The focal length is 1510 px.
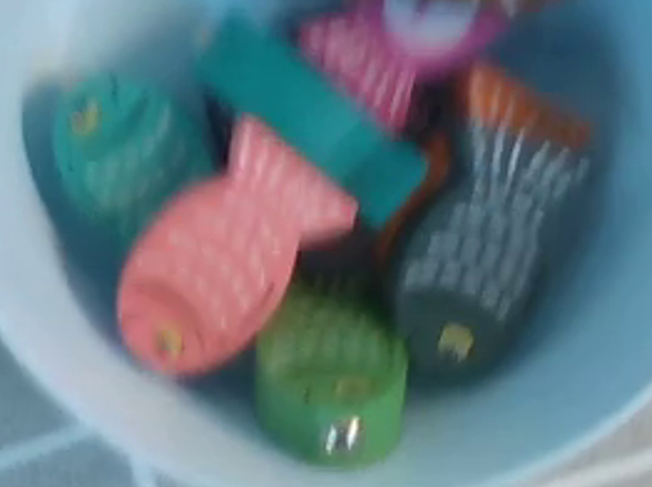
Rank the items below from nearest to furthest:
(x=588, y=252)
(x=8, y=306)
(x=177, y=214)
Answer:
(x=8, y=306)
(x=177, y=214)
(x=588, y=252)

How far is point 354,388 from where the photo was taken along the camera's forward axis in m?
0.222

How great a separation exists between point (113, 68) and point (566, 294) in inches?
3.22

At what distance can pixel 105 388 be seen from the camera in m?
0.216

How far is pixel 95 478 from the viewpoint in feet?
0.842

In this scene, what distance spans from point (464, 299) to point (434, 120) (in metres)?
0.031

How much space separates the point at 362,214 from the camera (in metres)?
0.232

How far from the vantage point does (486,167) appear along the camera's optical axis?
23.4 centimetres

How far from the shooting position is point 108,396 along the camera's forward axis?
0.215 meters

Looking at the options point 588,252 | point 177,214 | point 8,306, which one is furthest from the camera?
point 588,252

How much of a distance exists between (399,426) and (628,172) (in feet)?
0.184

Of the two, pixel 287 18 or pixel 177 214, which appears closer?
pixel 177 214

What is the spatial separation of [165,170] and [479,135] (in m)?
0.048

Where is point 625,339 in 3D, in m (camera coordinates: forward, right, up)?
(0.232, 0.044, -0.014)

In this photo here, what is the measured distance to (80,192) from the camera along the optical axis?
0.236 meters

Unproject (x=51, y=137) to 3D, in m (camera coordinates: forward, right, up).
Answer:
(0.241, -0.044, 0.017)

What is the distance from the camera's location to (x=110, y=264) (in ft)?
0.793

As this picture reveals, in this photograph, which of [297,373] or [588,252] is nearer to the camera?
[297,373]

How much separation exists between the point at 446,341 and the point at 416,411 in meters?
0.012

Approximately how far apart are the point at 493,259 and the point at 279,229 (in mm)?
33

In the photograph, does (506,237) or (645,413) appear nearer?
(506,237)

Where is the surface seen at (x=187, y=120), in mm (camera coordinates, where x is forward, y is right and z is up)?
(238, -22, 19)

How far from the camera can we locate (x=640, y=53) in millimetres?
244
